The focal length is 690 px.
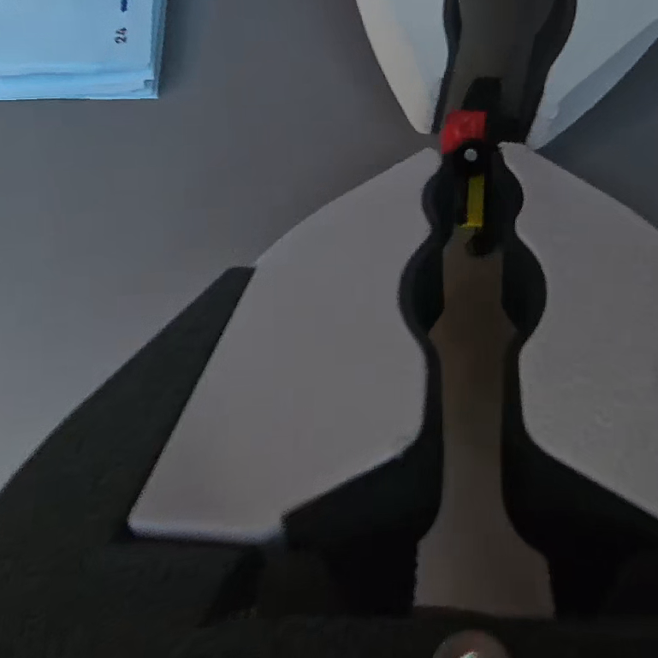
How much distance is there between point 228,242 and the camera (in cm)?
17.1

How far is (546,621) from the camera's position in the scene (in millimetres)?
55

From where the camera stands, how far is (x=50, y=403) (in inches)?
7.09

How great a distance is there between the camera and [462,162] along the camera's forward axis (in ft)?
0.443

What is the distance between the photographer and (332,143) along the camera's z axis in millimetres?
165

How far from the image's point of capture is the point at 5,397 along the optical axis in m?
0.182

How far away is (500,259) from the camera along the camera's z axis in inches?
6.12

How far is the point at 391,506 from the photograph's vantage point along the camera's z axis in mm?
74
